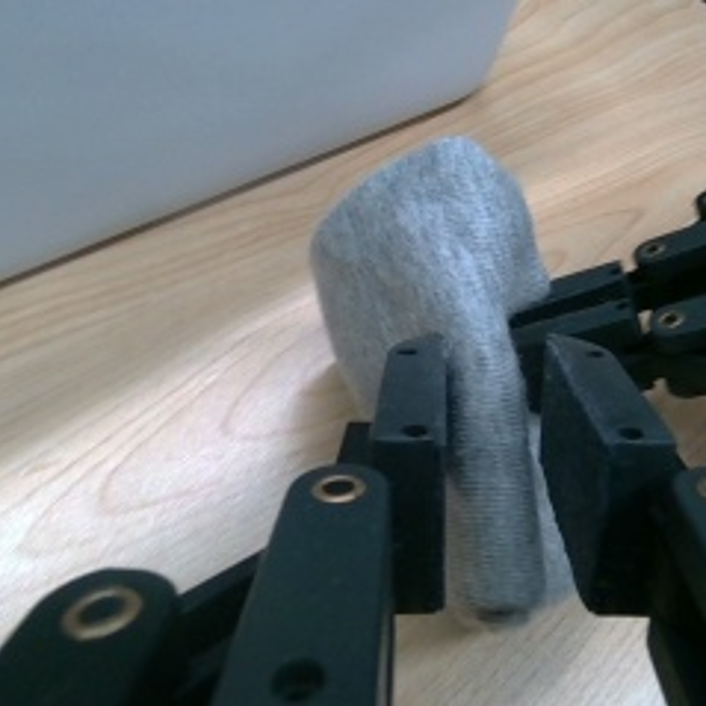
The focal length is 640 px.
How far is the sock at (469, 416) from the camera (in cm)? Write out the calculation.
True size: about 9.3 cm
Edge pixels: (396, 161), (527, 618)
Size in the image = sqrt((527 - 396)^2 + (618 - 161)^2) = 475 px
Distance = focal length * true size / size in the image = 640 * 9.3 / 475 = 12.5 cm
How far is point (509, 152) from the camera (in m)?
0.246
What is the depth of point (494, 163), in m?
0.132
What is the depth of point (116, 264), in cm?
16.9
